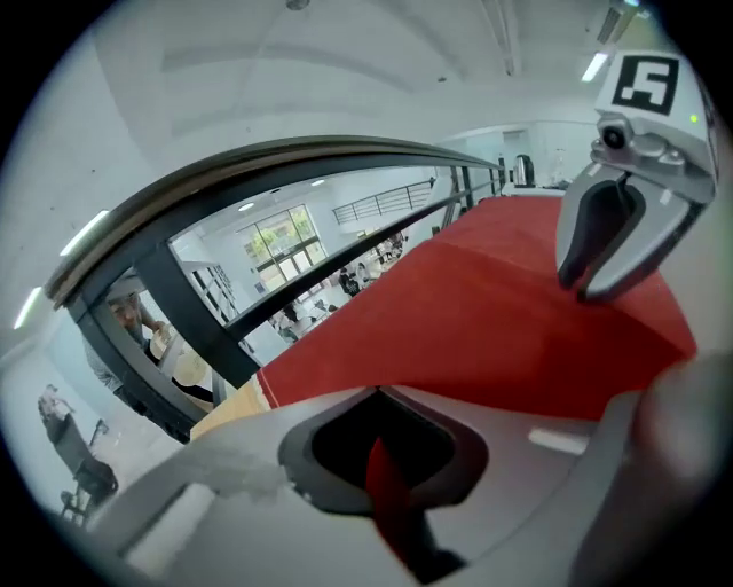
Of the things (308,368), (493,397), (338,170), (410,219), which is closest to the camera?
(493,397)

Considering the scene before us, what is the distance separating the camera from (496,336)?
4.99 inches

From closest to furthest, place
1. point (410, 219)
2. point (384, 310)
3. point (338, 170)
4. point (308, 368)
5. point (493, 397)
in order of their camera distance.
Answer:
1. point (493, 397)
2. point (308, 368)
3. point (384, 310)
4. point (338, 170)
5. point (410, 219)

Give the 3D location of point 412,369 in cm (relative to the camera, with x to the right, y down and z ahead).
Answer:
(3.2, 5.5, 13.1)

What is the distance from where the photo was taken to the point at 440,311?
175 millimetres

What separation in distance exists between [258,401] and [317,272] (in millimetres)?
263

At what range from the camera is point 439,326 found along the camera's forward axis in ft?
0.52

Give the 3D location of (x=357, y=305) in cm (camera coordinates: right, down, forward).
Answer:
(-2.1, 0.7, 23.5)

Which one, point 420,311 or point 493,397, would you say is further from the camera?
point 420,311

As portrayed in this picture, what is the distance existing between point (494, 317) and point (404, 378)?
101mm

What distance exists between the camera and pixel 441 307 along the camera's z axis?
17.9 cm

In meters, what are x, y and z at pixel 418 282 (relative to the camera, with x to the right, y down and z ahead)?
(0.064, -0.025, 0.238)

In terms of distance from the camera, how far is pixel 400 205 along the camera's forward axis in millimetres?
5859

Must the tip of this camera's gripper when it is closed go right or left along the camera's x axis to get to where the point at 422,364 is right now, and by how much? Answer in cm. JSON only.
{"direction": "right", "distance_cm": 3.1}

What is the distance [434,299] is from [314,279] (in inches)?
9.74

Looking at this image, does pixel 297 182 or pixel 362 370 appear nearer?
pixel 362 370

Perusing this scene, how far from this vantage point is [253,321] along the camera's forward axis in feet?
0.86

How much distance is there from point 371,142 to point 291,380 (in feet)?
1.59

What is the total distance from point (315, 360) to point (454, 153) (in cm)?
105.0

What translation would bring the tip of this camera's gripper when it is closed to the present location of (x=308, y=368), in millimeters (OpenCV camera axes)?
(-73, 16, 53)

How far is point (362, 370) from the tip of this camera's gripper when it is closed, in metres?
0.04

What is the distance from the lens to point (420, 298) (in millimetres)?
205

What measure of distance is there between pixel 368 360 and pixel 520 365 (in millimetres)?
124

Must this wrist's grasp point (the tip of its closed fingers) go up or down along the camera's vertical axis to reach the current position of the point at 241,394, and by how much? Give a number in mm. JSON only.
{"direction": "down", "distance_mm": 52}

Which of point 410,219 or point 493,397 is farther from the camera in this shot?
point 410,219

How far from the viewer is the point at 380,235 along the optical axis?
0.47 m

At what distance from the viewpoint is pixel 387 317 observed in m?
0.20
